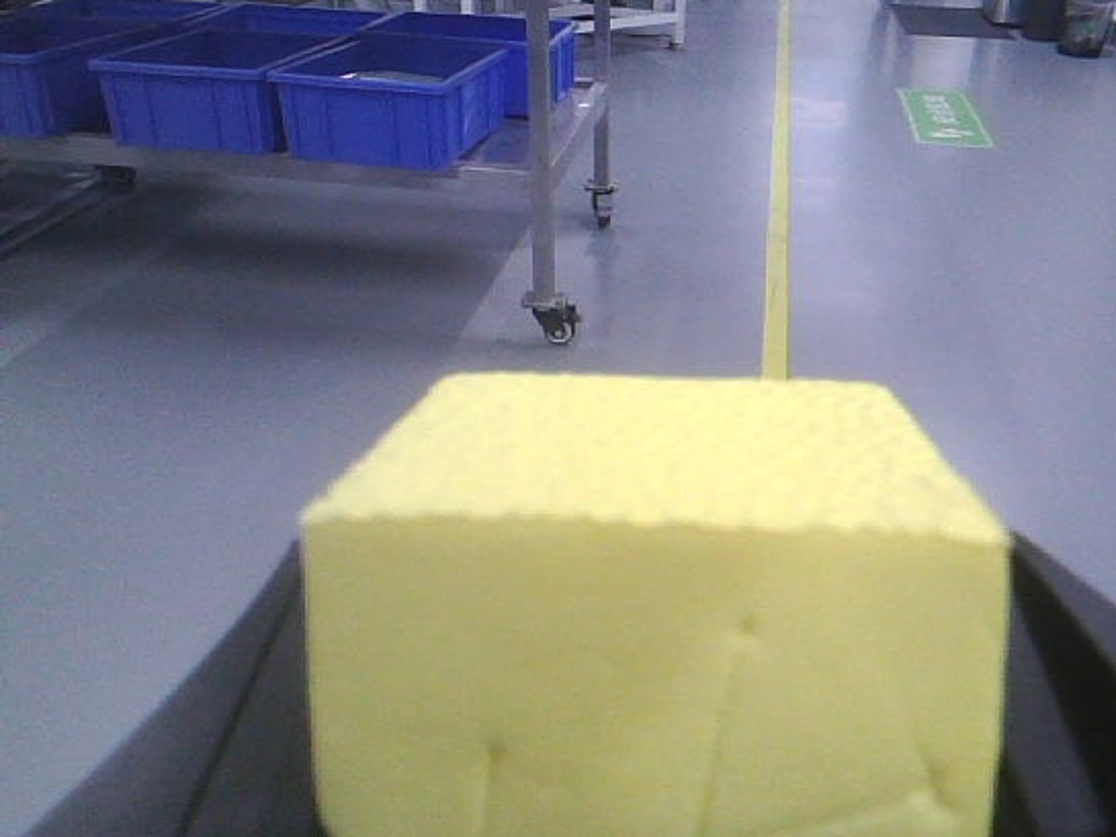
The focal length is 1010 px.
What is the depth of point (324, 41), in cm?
237.3
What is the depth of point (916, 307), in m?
2.343
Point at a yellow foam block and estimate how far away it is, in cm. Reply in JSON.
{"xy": [656, 629], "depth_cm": 7.3}
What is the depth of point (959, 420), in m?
1.917
